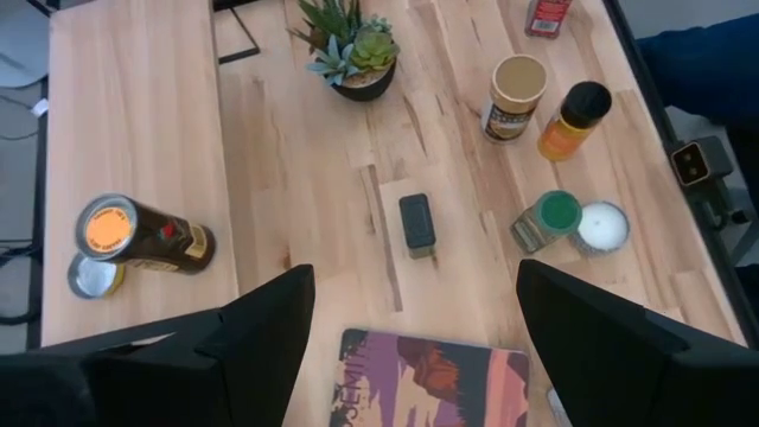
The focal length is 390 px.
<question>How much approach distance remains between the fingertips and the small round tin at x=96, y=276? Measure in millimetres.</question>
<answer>217 mm.</answer>
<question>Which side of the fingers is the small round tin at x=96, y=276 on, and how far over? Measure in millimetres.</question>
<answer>Left 278 mm.</answer>
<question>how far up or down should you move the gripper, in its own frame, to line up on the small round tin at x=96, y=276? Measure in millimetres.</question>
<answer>Down 118 mm.</answer>
